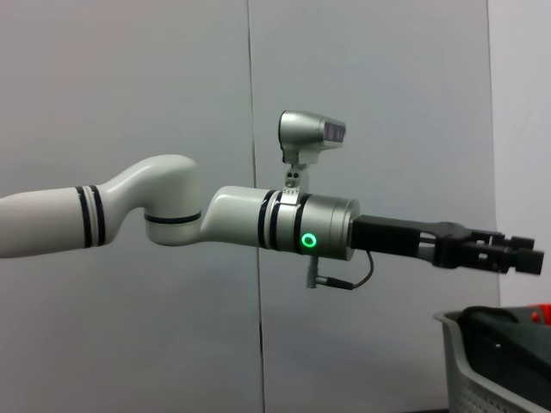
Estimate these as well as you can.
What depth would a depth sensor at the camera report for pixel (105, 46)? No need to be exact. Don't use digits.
seventy-four centimetres
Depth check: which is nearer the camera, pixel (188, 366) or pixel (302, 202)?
pixel (302, 202)
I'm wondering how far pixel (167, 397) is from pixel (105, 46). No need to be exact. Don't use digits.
fifty centimetres
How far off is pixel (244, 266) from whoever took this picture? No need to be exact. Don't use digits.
seventy-six centimetres
